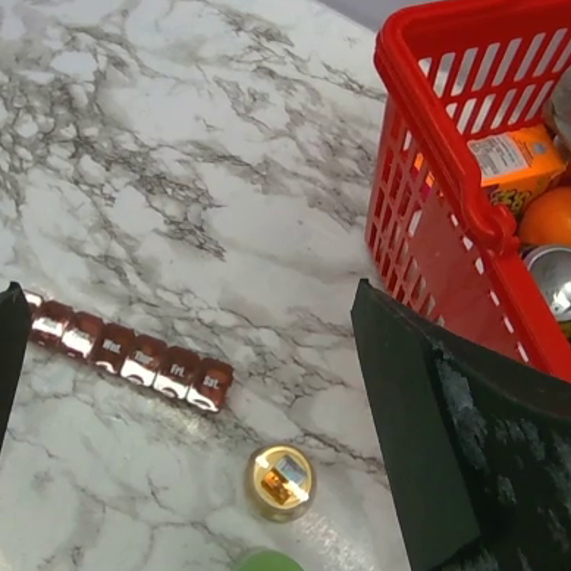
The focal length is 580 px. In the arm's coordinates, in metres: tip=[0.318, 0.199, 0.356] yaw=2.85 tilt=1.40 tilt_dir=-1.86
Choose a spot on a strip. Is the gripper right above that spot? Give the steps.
Strip: pixel (128, 353)
Where the gripper would land: (211, 474)
Offset right in the image ≈ -0.068 m
Offset up in the image ≈ 0.089 m
Image right, in the arm's axes = (cos(yaw), sin(yaw)) = (cos(2.85), sin(2.85)) = (-0.958, 0.287)
Image up, in the arm's axes = (-sin(yaw), cos(yaw)) = (-0.287, -0.958)
Move = offset right × image right + offset up × image up = -0.068 × (-0.958, 0.287) + 0.089 × (-0.287, -0.958) = (0.040, -0.105) m
Goal = tip + move = (0.318, 0.199) + (0.040, -0.105) = (0.358, 0.094) m
Distance to move = √(0.040² + (-0.105)²) = 0.112 m
Lined up (within 0.02 m)? 0.112 ≥ 0.02, so no
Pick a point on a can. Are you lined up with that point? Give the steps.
Can: pixel (558, 279)
Where the gripper would land: (211, 474)
Offset right in the image ≈ 0.222 m
Offset up in the image ≈ 0.095 m
Image right, in the arm's axes = (cos(yaw), sin(yaw)) = (cos(2.85), sin(2.85)) = (-0.958, 0.287)
Image up, in the arm's axes = (-sin(yaw), cos(yaw)) = (-0.287, -0.958)
Move = offset right × image right + offset up × image up = 0.222 × (-0.958, 0.287) + 0.095 × (-0.287, -0.958) = (-0.240, -0.027) m
Goal = tip + move = (0.318, 0.199) + (-0.240, -0.027) = (0.078, 0.172) m
Distance to move = √((-0.240)² + (-0.027)²) = 0.242 m
Lined up (within 0.02 m)? 0.242 ≥ 0.02, so no
